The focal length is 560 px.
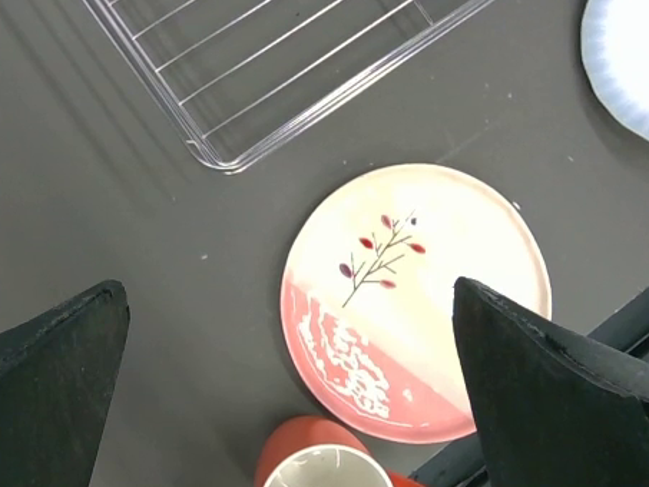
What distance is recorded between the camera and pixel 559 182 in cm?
46.7

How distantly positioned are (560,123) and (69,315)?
44.8 centimetres

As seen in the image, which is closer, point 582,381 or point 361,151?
point 582,381

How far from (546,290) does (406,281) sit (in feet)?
0.363

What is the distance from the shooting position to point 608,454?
79 mm

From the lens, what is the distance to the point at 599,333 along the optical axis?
47.2cm

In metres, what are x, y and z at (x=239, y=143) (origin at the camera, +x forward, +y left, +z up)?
(0.426, 0.066, 0.077)

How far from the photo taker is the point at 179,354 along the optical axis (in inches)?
16.28

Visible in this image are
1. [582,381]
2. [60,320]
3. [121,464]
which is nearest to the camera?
[582,381]

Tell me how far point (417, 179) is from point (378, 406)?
17.5cm

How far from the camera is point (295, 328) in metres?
0.419

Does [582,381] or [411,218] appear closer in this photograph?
[582,381]

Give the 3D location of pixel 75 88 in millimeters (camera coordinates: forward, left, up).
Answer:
(406, 189, 118)

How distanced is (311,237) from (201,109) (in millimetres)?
129

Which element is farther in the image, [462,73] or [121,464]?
[462,73]

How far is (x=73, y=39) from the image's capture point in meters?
0.406

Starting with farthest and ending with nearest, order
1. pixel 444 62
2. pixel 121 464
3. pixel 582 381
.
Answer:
pixel 444 62
pixel 121 464
pixel 582 381

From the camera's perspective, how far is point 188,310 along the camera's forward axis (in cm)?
41.5

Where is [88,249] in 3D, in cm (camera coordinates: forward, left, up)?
(40.4, 17.6, -0.5)

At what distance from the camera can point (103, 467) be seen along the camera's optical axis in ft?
1.319

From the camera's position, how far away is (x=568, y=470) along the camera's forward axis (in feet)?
0.297

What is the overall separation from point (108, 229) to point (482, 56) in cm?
32.7

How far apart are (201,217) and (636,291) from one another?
35.7 centimetres
